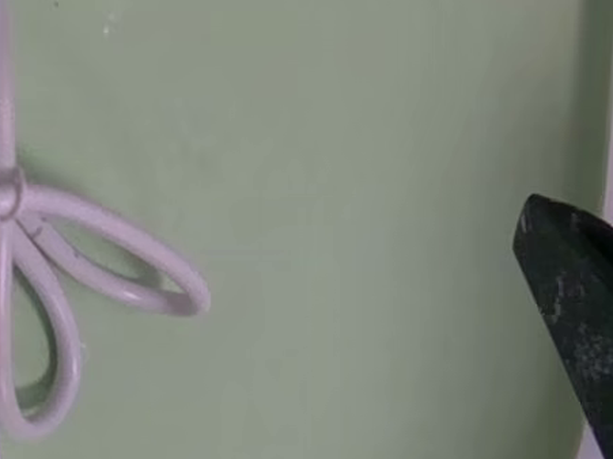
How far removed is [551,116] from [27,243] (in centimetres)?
20.6

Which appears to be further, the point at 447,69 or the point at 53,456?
the point at 447,69

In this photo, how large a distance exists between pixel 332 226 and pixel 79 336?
9.1cm

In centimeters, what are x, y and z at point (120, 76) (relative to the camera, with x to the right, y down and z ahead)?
(-5.0, -4.1, 23.1)

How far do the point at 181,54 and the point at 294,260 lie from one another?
2.92 inches

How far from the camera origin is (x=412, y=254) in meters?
0.309

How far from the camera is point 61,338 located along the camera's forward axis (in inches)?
8.99

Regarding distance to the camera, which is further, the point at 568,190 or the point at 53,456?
the point at 568,190

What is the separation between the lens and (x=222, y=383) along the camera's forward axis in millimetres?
266

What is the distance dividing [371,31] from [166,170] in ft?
0.274

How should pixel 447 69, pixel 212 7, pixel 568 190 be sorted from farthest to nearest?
pixel 568 190 > pixel 447 69 > pixel 212 7

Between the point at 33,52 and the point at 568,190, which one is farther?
the point at 568,190

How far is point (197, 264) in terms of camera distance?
25.5 cm

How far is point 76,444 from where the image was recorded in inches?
9.36

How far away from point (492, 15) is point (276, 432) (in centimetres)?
15.8

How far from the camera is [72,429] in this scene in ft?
0.776

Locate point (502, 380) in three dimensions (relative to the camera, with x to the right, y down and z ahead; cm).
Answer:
(7.0, 5.7, 34.8)

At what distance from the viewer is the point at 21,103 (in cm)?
21.4

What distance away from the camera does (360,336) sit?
300mm

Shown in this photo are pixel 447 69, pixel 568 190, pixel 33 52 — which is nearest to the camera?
pixel 33 52

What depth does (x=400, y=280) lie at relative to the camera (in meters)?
0.307

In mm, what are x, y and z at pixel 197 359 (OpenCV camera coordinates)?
(-33, 39, 259)

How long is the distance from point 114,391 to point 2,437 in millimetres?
35
